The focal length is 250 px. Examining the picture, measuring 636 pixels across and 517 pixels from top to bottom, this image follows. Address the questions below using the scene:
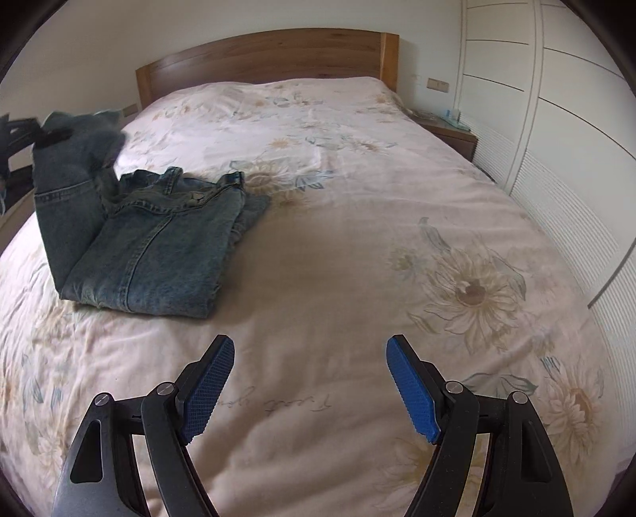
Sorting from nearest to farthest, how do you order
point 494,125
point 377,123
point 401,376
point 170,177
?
point 401,376, point 170,177, point 377,123, point 494,125

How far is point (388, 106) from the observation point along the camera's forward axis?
0.846 meters

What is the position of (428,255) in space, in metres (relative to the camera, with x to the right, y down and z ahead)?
(0.129, -0.017, 0.255)

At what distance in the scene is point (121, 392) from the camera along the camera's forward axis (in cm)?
15.2

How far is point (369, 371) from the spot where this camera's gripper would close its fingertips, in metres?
0.071

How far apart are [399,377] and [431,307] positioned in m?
0.138

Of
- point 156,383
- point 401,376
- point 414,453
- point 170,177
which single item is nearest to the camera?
point 401,376

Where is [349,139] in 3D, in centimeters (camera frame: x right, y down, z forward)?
(8.8, -31.4, 52.8)

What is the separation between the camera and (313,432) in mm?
139

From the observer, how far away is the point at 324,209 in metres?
0.315

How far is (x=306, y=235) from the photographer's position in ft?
0.918

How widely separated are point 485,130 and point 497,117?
14.7 centimetres

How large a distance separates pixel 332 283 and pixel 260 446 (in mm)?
154

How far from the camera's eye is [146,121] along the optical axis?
33.65 inches

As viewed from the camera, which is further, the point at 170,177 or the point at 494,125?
the point at 494,125

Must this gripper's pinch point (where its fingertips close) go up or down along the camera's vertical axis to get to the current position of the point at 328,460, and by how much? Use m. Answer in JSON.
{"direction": "down", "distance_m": 0.086}

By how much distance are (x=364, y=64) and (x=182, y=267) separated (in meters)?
1.545

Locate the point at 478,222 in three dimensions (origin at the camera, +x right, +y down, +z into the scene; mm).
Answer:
(243, -70, 300)

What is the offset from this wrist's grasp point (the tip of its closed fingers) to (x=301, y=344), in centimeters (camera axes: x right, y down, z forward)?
(-1.0, 2.2, 6.0)

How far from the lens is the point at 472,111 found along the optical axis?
1075 mm

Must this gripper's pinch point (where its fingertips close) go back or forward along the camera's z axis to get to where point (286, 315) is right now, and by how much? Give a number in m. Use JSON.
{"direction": "forward", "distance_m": 0.079}

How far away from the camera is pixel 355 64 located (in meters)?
1.065

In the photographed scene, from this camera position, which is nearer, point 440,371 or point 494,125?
point 440,371

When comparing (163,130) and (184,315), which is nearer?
(184,315)

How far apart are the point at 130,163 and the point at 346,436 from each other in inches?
33.95

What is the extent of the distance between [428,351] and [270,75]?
1.595 metres

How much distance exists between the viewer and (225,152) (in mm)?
496
